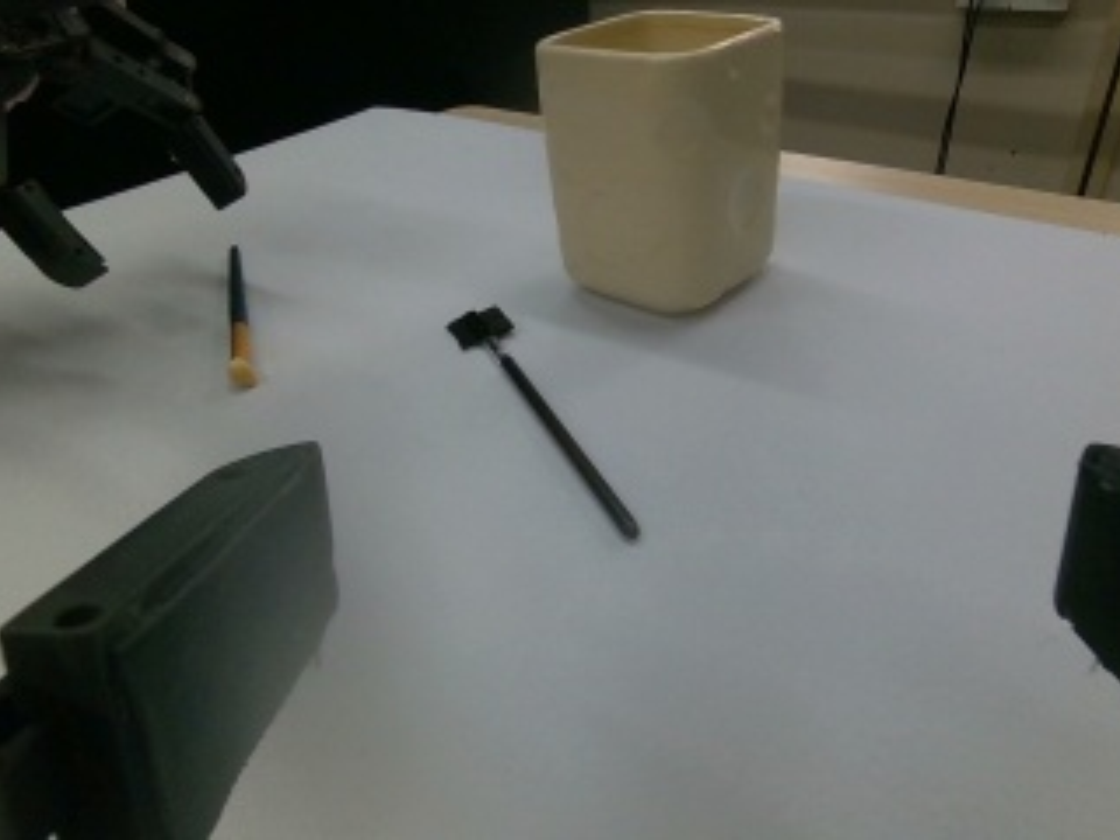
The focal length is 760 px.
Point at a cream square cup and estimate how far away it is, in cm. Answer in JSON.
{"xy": [659, 78], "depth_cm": 27.3}
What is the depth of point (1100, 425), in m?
0.260
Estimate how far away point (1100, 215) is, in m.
0.444
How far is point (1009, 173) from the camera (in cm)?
139.4
